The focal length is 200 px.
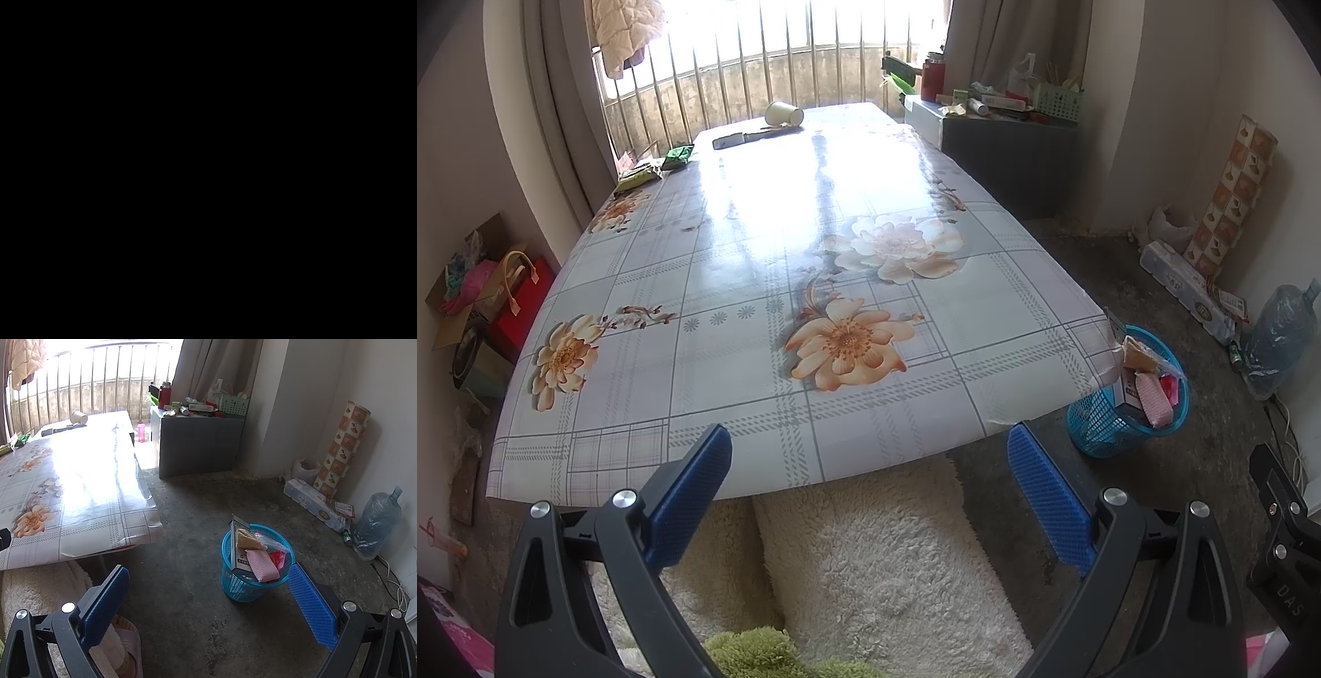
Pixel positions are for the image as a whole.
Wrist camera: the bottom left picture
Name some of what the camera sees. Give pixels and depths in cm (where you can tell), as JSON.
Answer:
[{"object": "grey cabinet", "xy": [197, 444], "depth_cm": 117.4}, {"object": "blue mesh trash basket", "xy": [252, 584]}, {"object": "water bottle", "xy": [374, 521]}, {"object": "patterned roll", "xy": [341, 448], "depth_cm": 102.2}]

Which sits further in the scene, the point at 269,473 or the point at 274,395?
the point at 269,473

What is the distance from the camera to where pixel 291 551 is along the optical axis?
2.012 feet

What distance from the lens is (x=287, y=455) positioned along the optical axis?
1.39 m

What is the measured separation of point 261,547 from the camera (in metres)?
0.55

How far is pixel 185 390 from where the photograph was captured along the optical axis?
1.21 meters

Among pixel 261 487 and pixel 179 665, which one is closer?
pixel 179 665

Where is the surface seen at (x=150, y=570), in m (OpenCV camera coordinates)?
(-0.227, 0.246, 0.720)

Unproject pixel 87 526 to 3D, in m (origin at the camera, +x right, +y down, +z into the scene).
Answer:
(-0.173, 0.024, 0.241)

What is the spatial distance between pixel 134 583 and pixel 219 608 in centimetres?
33.2

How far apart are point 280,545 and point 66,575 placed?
602mm

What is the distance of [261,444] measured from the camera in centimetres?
125.3

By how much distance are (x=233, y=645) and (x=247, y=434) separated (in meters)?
1.32

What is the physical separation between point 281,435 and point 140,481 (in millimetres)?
1195

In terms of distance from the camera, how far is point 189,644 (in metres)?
0.52

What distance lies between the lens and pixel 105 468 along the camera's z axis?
0.36 m

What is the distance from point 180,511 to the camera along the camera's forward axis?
1.02 metres

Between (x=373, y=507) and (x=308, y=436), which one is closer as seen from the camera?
(x=373, y=507)
